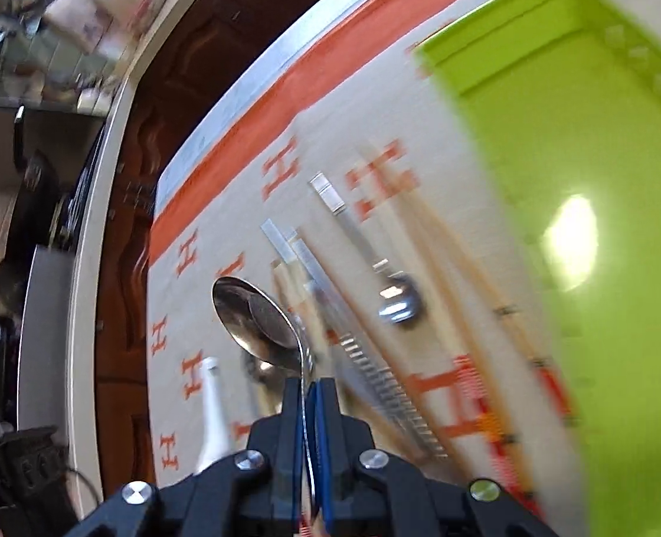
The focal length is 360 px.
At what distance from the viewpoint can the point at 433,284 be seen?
19.2cm

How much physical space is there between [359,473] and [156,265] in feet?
1.589

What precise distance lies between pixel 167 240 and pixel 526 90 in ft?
1.513

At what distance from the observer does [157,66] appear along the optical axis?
0.796 meters

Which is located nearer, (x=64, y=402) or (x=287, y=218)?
(x=287, y=218)

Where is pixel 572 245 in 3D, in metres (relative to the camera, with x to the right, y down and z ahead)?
(0.116, -0.013, 0.145)

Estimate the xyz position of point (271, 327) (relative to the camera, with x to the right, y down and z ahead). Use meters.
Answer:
(-0.030, 0.030, 0.183)

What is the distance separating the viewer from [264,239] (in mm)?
309

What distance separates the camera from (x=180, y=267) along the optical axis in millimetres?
418

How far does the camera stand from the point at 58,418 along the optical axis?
1.349ft

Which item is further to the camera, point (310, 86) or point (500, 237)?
point (310, 86)

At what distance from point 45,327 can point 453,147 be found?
0.632 metres

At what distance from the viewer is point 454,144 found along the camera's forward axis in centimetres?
20.4

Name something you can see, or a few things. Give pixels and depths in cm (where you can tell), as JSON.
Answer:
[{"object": "green tray", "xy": [630, 241]}, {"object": "metal spoon", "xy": [259, 324], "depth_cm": 18.8}]

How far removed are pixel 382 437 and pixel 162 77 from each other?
1.033 metres

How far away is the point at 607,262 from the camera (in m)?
0.131

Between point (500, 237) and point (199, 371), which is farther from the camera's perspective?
point (199, 371)

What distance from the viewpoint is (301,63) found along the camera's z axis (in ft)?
1.120
